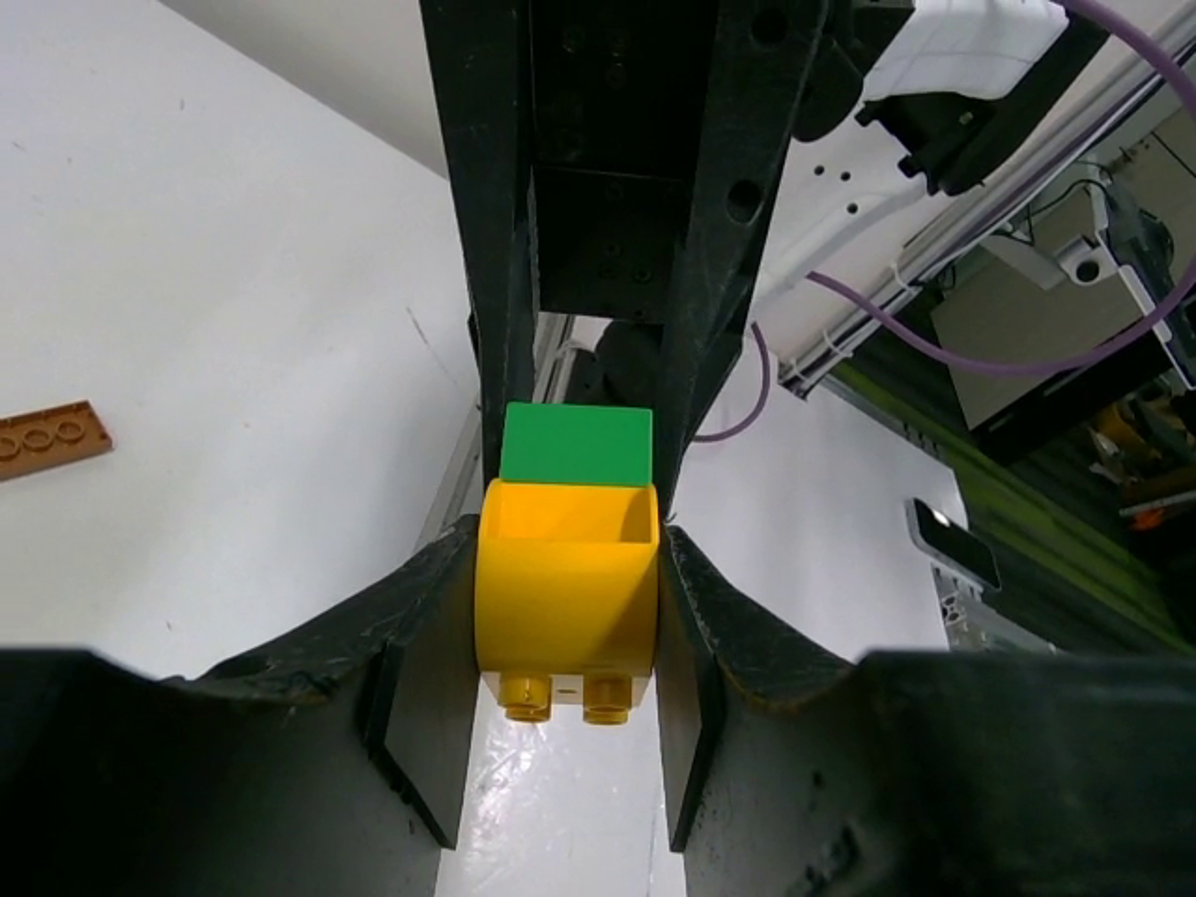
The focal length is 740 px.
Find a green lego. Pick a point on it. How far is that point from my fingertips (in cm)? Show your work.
Where the fingertips would meet: at (568, 537), depth ≈ 14.9 cm
Green lego: at (554, 443), depth ≈ 15.5 cm
Forward = object depth - fingertip depth = 15.5 - 14.9 = 0.6 cm
Right of the fingertips ≈ -0.3 cm
Down from the fingertips ≈ -1.9 cm
Straight-line distance = √(forward² + right² + down²) = √(0.6² + (-0.3)² + (-1.9)²) = 2.0 cm
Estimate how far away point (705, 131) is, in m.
0.155
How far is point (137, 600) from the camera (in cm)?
39.5
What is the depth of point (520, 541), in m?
0.135
